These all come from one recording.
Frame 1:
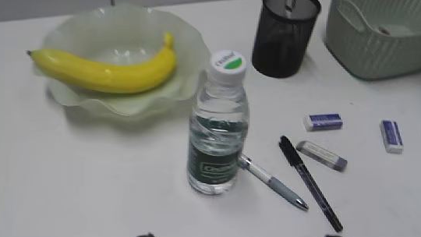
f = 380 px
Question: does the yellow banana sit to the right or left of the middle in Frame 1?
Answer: Left

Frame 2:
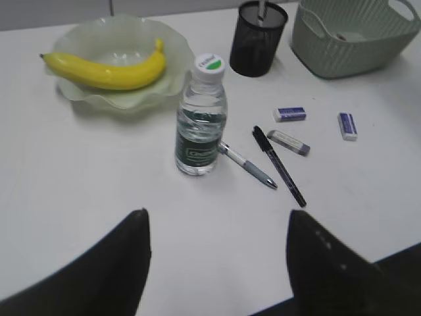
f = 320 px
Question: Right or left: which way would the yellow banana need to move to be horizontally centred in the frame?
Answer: Right

